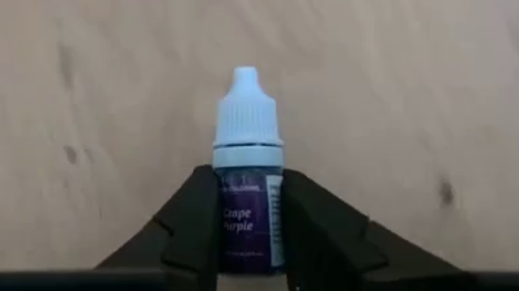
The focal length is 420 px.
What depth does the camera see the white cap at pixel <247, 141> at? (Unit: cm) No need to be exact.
10 cm, roughly.
